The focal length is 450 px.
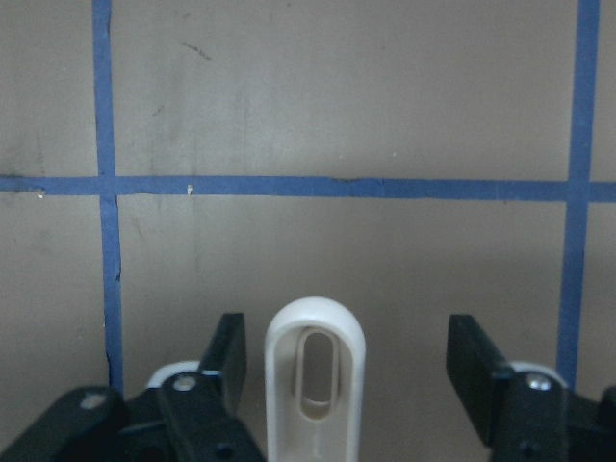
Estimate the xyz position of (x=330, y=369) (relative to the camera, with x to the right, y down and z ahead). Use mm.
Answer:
(9, 72, 229)

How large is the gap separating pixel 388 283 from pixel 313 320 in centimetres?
8.3

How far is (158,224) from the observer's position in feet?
0.768

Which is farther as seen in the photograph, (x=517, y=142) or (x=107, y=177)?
(x=107, y=177)

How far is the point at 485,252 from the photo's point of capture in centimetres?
21.5

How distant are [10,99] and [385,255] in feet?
0.713

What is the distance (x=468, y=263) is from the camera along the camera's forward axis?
217 millimetres

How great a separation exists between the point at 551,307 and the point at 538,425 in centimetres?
14.4

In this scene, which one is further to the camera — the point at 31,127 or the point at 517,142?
the point at 31,127

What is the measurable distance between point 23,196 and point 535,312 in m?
0.273

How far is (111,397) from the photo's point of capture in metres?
0.100

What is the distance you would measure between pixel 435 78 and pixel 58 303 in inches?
9.06

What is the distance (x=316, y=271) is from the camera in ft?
0.741

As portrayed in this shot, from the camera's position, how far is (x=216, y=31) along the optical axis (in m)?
0.224

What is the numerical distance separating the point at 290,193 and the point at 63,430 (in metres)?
0.151

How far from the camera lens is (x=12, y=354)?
24.9 centimetres

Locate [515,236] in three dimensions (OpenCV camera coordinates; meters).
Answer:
(0.097, 0.003, 0.213)

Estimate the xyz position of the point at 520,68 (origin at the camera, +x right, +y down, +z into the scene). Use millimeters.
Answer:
(97, -75, 208)

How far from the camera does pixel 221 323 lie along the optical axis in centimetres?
13.9

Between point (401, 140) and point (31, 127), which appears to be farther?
point (31, 127)

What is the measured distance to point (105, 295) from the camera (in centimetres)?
24.0
